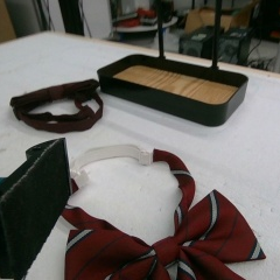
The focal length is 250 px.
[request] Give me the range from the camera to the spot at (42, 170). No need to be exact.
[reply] 8 centimeters
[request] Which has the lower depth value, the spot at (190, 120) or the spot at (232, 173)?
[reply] the spot at (232, 173)
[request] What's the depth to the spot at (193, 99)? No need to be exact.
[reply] 28 centimeters
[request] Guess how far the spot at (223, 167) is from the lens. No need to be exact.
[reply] 24 centimeters
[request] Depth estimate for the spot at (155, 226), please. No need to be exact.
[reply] 19 centimeters
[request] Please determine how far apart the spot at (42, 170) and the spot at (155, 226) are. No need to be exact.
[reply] 13 centimeters
